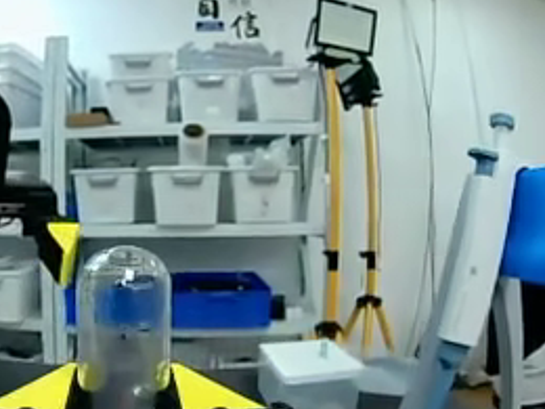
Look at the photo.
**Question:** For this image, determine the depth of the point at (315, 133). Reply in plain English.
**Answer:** The point at (315, 133) lies at roughly 1.87 m from the camera.

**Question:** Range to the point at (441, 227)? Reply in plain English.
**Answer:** From the viewpoint of this photo, the point at (441, 227) is 2.57 m away.

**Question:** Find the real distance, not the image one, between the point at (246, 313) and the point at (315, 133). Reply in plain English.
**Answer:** distance from the point at (246, 313) to the point at (315, 133) is roughly 0.79 m

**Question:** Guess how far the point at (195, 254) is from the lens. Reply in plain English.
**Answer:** The estimated depth of the point at (195, 254) from the camera is 2.32 m.

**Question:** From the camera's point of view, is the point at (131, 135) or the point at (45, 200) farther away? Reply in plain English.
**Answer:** Of the point at (45, 200) and the point at (131, 135), the one sitting further away is the point at (131, 135).

